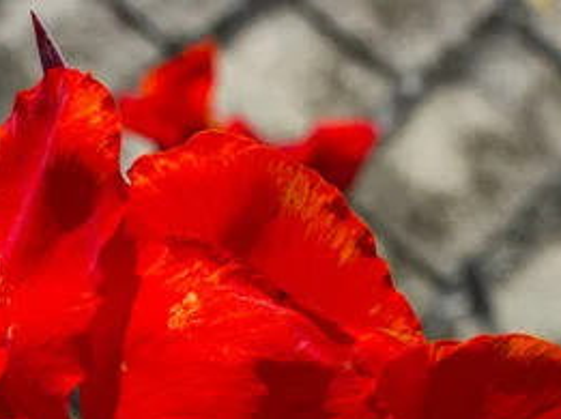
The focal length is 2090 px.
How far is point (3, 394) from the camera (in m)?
0.353
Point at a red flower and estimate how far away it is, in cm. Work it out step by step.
Position in the image: (192, 114)
Endpoints: (125, 95), (366, 157)
Apparent size = sqrt((366 - 125)^2 + (157 - 95)^2) = 249 px
Real size ≈ 5.3 cm
Depth = focal length * real size / apparent size = 2090 * 5.3 / 249 = 44.5 cm
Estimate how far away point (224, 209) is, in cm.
35.1
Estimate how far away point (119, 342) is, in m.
0.347
